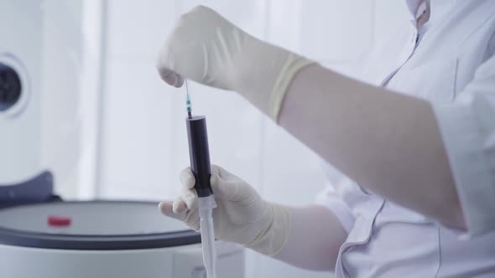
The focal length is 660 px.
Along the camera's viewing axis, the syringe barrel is 92.4cm out.
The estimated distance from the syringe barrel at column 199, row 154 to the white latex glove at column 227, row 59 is 18.5cm.
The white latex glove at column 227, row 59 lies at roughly 78.8cm from the camera.
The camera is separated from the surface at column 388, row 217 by 99.8cm.
